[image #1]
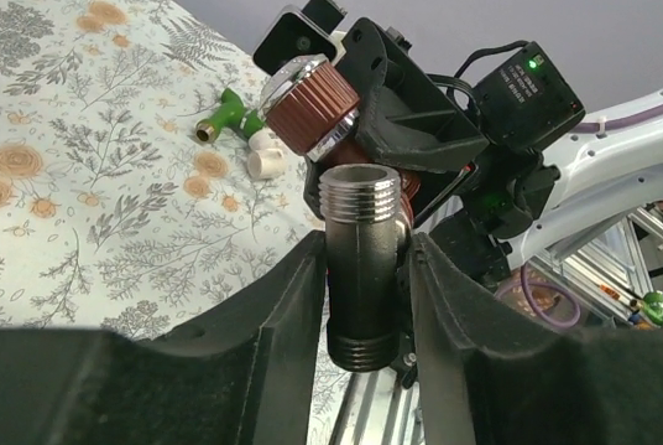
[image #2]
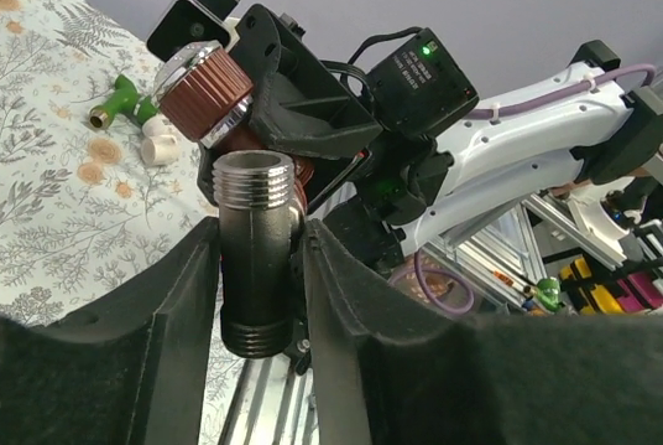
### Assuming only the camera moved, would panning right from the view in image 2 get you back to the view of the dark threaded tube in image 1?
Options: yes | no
no

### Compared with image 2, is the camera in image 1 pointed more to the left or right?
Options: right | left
left

